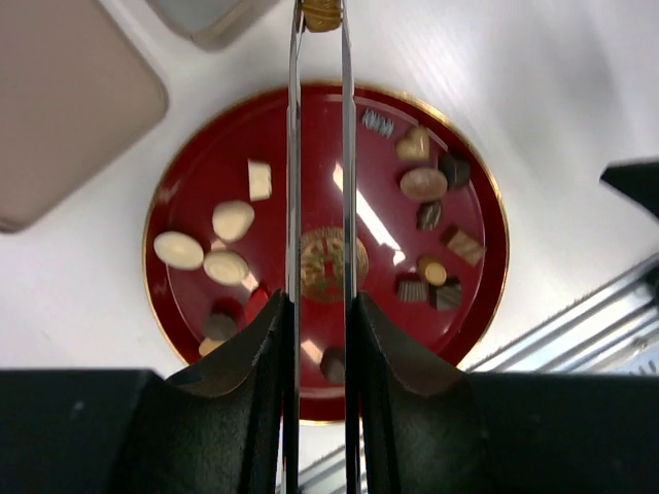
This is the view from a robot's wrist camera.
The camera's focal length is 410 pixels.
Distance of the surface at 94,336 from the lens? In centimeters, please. 37 cm
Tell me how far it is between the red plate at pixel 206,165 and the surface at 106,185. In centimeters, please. 8 cm
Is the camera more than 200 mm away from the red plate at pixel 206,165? yes
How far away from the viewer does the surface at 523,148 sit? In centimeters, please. 33 cm
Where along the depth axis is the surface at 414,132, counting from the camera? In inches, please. 12 in
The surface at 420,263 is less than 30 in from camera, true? yes
